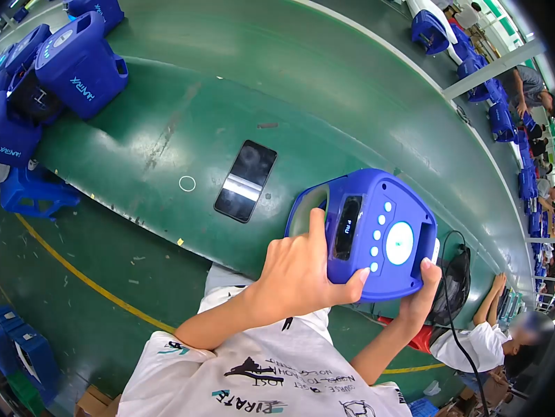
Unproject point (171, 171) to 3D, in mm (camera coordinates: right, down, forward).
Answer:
(-226, -81, 412)

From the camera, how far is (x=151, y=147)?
0.406 m

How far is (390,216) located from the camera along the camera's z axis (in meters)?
0.227

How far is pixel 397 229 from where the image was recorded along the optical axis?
0.760 feet

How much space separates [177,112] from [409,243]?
1.698 feet

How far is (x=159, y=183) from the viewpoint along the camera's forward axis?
40.4 cm

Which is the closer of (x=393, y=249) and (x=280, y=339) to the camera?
(x=393, y=249)

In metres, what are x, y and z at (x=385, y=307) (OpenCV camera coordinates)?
(0.306, 0.271, 0.491)

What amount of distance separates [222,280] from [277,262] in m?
0.380

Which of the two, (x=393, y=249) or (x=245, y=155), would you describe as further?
(x=245, y=155)

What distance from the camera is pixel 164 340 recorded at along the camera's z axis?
276 mm

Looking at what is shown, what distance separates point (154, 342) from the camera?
0.888 feet

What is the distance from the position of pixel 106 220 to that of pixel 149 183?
0.994 meters

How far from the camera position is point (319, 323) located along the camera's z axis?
489 mm

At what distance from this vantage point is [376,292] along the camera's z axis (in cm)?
22.0

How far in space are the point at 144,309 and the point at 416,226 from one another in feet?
4.813

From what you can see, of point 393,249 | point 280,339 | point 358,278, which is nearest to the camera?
point 358,278

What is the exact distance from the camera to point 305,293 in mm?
224

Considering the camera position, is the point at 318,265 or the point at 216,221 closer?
the point at 318,265

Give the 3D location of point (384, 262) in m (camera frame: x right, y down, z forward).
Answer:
(0.128, 0.062, 0.224)

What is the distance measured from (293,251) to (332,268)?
0.162 feet

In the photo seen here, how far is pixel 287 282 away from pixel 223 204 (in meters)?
0.239

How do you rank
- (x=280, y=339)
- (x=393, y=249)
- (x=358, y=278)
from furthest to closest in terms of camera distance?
(x=280, y=339)
(x=393, y=249)
(x=358, y=278)
